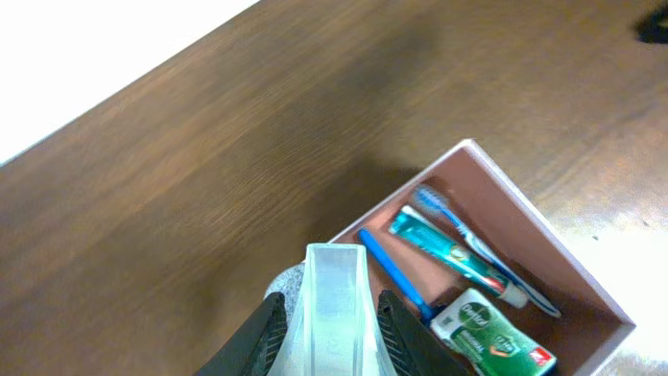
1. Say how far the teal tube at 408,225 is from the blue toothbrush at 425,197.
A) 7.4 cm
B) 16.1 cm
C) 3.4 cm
C
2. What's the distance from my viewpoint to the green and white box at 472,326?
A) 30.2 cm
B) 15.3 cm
A
